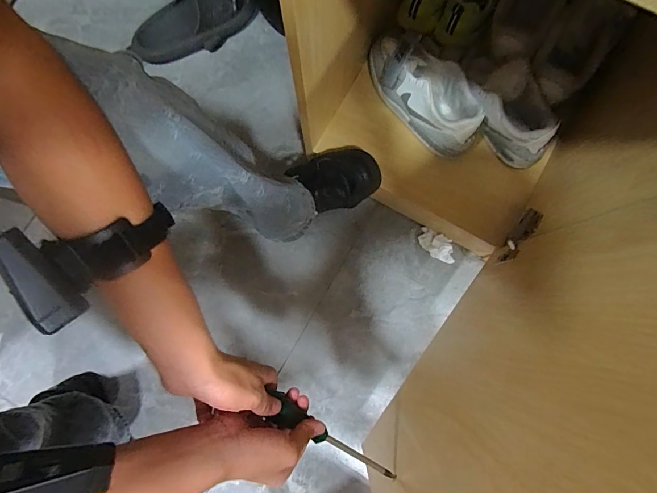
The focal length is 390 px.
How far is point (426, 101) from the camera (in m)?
0.62
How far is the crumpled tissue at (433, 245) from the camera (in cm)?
77.3
